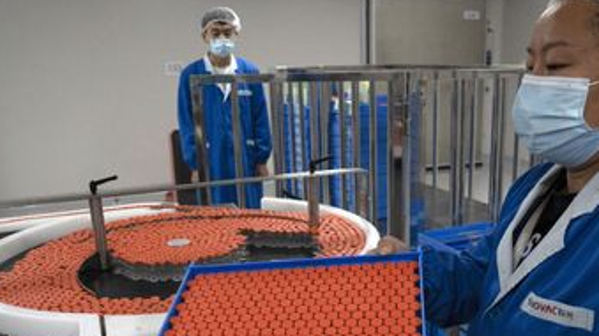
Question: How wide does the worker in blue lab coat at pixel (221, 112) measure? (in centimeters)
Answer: 42.6 cm wide.

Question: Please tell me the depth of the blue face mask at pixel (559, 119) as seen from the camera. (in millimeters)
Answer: Looks like 1036 mm.

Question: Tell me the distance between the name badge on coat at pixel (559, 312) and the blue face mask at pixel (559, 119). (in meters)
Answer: I get 0.299 m.

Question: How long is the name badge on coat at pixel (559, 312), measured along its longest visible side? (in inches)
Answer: That's around 3.9 in.

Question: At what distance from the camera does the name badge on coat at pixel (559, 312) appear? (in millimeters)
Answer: Its depth is about 938 mm.

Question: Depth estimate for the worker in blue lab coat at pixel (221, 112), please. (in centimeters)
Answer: 334.3 cm or so.

